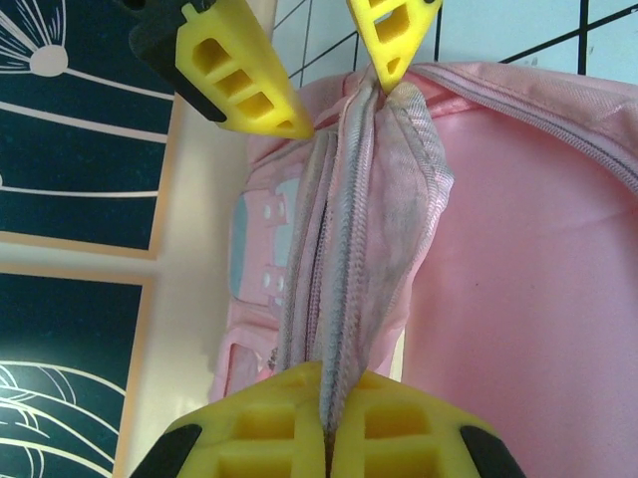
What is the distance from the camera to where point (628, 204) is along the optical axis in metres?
0.17

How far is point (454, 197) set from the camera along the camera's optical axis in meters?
0.23

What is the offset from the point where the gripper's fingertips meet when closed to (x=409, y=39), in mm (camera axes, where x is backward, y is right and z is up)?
(-29, 27, 97)

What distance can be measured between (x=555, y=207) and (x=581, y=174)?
1.8cm

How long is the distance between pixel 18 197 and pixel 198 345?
0.27 metres

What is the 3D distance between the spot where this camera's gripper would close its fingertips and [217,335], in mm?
468

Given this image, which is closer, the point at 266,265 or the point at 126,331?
the point at 266,265

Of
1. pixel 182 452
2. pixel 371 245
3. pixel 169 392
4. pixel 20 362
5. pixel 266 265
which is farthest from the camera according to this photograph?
pixel 169 392

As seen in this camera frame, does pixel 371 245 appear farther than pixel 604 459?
No

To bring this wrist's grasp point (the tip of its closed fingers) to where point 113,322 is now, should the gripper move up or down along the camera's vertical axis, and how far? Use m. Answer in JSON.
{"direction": "down", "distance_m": 0.062}

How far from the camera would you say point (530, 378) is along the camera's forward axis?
0.18 m

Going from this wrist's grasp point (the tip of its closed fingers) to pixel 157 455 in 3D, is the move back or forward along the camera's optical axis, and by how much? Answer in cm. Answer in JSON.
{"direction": "back", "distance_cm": 3.7}

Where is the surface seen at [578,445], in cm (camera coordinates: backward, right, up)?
(-16.5, 11.0, -8.6)

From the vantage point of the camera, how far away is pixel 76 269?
447 mm

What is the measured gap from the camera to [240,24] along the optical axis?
11.9cm

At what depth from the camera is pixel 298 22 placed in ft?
1.64

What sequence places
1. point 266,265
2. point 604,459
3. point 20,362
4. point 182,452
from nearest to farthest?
point 182,452 → point 604,459 → point 266,265 → point 20,362

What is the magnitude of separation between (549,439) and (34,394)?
0.49m

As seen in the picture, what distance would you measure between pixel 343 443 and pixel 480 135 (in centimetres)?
20.6

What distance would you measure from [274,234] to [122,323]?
261mm

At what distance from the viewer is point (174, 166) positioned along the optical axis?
0.51 m

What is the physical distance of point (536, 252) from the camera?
19.2 centimetres

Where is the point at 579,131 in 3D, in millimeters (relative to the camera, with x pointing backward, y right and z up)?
(-165, 111, 46)

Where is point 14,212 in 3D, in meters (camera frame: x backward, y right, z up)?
(-0.415, -0.322, 0.031)

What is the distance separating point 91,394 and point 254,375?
238 mm

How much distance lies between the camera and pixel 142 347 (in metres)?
0.48

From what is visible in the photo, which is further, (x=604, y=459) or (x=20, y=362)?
(x=20, y=362)
